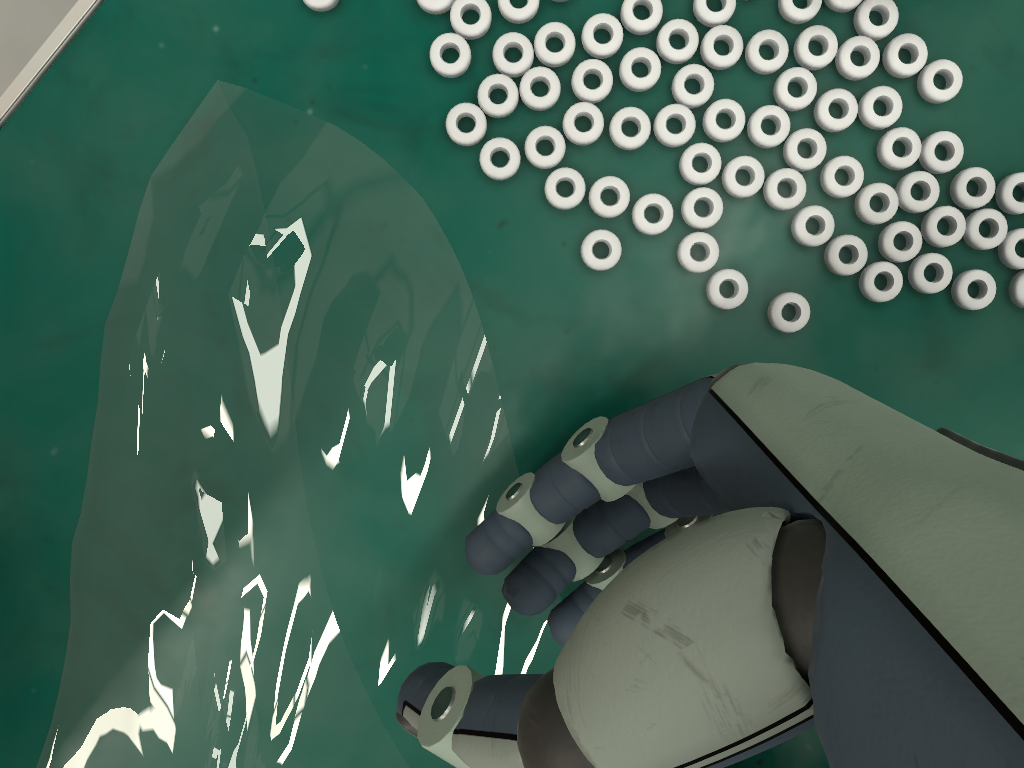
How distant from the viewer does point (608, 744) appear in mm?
83

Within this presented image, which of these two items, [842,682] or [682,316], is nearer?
[842,682]

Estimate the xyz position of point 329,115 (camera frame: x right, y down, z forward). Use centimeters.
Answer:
(-4.7, -6.9, 17.9)

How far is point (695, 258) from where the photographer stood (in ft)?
0.60

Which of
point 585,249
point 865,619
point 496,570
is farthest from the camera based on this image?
point 585,249

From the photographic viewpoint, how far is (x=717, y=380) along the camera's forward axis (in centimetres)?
12.3

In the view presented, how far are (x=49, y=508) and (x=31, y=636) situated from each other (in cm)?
3.6

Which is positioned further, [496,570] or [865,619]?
[496,570]

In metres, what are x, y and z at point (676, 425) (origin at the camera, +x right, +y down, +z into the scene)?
(0.030, 0.008, 0.126)

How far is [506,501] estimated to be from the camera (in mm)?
158

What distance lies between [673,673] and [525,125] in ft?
0.47

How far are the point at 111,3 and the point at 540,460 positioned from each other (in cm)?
16.0

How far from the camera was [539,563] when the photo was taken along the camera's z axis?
162 millimetres

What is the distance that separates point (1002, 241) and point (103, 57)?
0.768 ft

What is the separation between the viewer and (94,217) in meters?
0.18

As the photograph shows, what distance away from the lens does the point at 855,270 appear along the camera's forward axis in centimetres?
17.9

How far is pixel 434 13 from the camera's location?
17.6 centimetres

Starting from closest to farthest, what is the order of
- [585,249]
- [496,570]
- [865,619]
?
[865,619] < [496,570] < [585,249]

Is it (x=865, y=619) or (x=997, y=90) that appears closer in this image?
(x=865, y=619)

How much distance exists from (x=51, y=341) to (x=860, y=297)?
21.2 cm

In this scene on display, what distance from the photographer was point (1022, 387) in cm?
18.4

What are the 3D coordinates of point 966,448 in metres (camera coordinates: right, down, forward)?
(0.053, 0.008, 0.082)

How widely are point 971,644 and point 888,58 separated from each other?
16.8cm
